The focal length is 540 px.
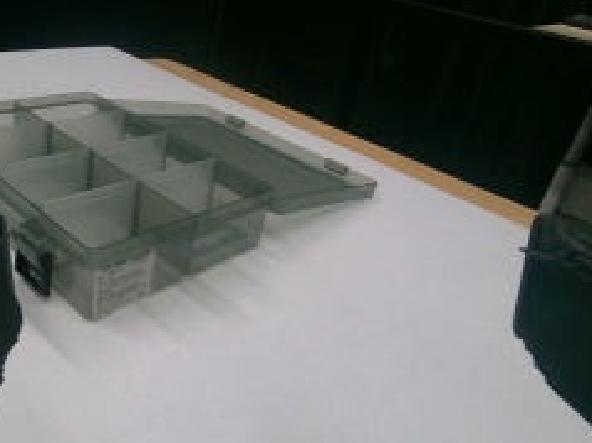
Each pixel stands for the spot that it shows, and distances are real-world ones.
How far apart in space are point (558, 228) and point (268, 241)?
0.271 metres

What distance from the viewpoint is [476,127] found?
185.3 cm

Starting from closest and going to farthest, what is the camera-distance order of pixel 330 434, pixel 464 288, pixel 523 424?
1. pixel 330 434
2. pixel 523 424
3. pixel 464 288

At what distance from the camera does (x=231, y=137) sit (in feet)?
1.584

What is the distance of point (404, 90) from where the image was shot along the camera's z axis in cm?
177.7

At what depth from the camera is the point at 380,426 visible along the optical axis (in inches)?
9.27

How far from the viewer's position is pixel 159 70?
0.633 m

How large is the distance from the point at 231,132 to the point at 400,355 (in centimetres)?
28.0

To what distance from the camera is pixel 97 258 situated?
225mm

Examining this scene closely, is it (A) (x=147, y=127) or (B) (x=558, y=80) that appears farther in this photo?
(B) (x=558, y=80)

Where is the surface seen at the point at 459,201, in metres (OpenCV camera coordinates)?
(0.134, -0.017, 0.476)

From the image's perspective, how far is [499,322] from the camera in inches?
12.88

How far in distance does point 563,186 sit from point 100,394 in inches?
64.09

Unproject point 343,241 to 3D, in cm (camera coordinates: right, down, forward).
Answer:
(3.0, 1.3, 37.0)

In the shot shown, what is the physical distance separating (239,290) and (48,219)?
4.25 inches

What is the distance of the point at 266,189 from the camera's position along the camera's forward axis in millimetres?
324

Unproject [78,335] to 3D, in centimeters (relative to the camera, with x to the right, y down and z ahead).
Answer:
(-9.9, 5.2, 23.4)

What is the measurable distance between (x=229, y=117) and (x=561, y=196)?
1.373 m

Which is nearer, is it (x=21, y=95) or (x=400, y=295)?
(x=400, y=295)

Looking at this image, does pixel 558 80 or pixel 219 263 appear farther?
pixel 558 80

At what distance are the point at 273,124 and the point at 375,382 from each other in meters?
0.349

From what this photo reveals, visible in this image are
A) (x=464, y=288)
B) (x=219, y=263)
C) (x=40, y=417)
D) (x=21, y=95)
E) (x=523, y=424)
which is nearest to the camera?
(x=40, y=417)

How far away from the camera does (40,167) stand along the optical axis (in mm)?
290
